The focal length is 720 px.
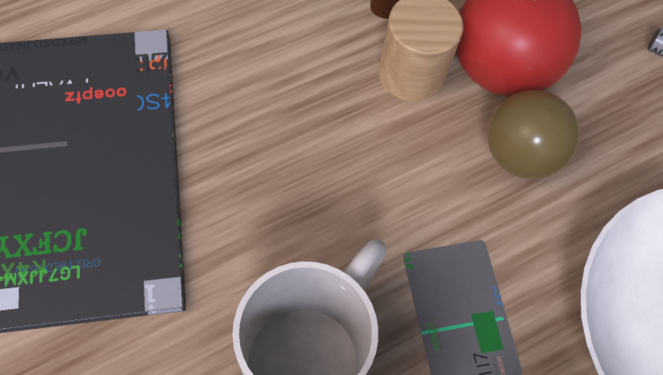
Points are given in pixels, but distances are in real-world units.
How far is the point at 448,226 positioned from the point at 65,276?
23.6cm

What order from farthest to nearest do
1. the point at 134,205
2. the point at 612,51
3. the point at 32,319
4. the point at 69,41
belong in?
the point at 612,51 → the point at 69,41 → the point at 134,205 → the point at 32,319

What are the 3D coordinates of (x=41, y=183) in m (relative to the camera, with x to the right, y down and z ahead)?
(-0.180, -0.002, 0.447)

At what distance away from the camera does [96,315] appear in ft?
1.368

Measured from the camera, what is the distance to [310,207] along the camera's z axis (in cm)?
46.2

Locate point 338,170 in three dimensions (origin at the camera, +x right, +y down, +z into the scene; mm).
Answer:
(4, -11, 473)

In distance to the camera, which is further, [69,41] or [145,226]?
[69,41]

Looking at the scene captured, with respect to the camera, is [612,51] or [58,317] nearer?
[58,317]

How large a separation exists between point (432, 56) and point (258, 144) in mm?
127

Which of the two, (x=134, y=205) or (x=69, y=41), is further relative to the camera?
(x=69, y=41)

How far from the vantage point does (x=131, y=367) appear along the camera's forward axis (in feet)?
1.366

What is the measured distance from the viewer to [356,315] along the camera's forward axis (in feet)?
1.239

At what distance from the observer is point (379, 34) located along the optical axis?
1.699 feet

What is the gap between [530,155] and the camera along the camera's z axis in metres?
0.436

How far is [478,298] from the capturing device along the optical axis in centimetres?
44.3

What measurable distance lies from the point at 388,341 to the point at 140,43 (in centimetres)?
25.9

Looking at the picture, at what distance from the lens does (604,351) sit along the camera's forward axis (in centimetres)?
41.7

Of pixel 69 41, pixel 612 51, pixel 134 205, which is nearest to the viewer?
pixel 134 205

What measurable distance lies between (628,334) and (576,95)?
0.556 feet

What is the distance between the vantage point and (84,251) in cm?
43.2

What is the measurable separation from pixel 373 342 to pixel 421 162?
0.559 feet

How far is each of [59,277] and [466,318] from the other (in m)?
0.244

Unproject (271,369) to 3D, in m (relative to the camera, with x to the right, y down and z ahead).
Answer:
(-0.035, 0.105, 0.416)
